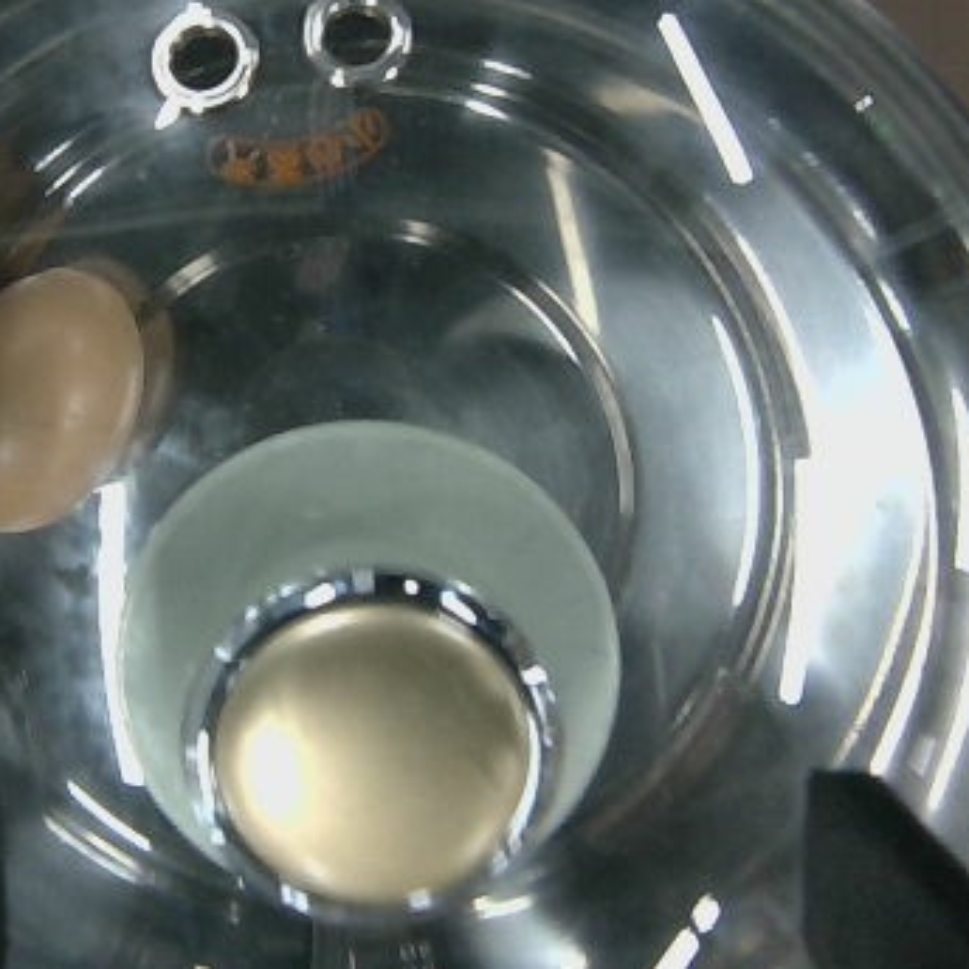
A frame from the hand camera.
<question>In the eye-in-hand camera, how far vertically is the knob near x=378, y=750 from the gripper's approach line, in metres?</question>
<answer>up by 0.012m</answer>
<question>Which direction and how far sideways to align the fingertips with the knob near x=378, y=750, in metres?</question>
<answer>left by 0.003m</answer>
